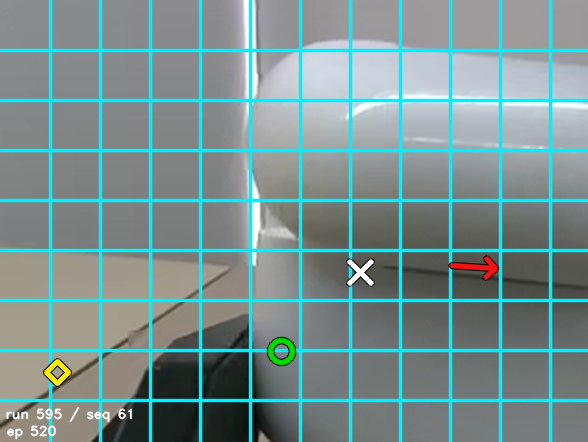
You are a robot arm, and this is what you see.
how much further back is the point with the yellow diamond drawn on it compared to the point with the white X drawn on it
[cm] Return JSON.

{"result_cm": 42.6}

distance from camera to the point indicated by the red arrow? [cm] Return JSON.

{"result_cm": 7.7}

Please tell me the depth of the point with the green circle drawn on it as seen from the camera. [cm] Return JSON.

{"result_cm": 8.8}

